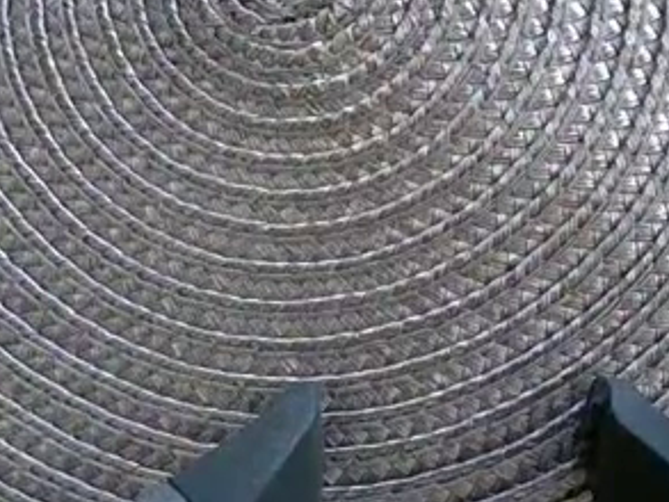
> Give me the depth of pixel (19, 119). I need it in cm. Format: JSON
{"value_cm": 11.6}
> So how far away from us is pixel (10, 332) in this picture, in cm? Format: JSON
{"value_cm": 11.3}
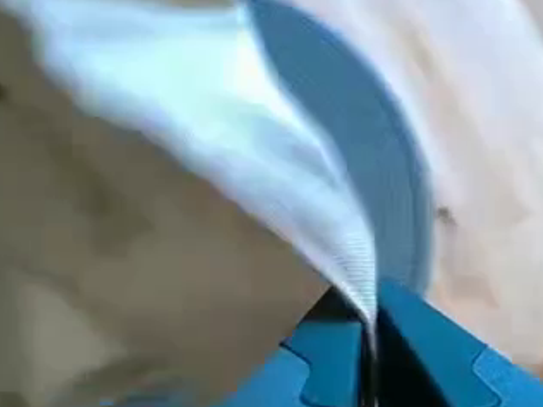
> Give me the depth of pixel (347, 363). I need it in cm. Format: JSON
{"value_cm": 6.9}
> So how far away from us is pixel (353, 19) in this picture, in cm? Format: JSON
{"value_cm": 43.2}
